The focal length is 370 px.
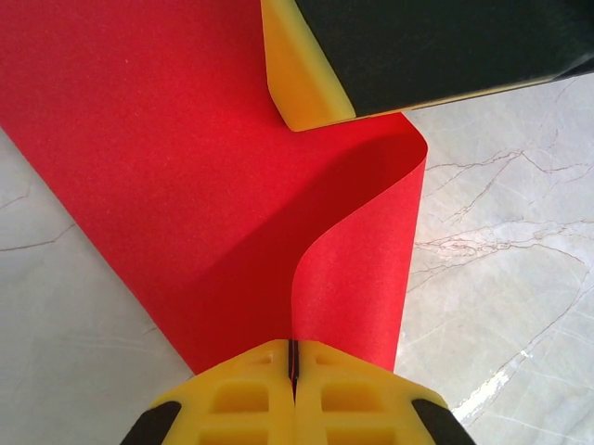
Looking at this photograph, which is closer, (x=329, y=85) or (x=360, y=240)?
(x=329, y=85)

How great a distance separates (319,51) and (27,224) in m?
0.076

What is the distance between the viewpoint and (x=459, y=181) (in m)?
0.132

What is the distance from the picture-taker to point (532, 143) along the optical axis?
0.147 metres

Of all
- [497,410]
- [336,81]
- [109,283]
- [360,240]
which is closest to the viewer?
[336,81]

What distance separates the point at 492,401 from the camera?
13.6 centimetres

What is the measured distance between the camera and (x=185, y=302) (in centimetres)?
9.5

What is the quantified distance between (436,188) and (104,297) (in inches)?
4.31

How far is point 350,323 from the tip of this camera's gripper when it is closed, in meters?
0.025

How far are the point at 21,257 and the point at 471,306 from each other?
13.9cm

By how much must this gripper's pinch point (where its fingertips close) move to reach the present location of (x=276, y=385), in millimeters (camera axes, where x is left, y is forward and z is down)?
(4, -25, -5)

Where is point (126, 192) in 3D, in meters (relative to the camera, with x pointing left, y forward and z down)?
(0.041, 0.090, -0.008)

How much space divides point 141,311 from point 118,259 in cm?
1.5

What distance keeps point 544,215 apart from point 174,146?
0.146 meters

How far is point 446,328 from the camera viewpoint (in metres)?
0.129

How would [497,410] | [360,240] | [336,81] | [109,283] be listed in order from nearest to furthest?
[336,81] → [109,283] → [360,240] → [497,410]

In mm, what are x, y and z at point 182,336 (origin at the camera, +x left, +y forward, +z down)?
(29, 95, 29)

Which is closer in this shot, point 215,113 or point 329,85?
point 329,85

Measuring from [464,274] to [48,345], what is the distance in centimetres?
13.0

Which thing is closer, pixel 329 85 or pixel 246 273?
pixel 329 85

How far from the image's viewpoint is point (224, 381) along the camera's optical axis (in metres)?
0.070

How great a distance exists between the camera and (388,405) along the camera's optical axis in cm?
6.2

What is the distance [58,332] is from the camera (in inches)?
3.39

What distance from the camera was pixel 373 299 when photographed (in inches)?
4.44

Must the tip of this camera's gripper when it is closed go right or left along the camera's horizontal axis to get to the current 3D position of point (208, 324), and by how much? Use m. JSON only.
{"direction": "left", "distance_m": 0.023}

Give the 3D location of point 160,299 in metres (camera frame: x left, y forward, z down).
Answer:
(0.034, 0.093, 0.020)

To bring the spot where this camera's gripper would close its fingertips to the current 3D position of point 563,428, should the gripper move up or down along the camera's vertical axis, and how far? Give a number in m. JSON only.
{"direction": "down", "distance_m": 0.050}
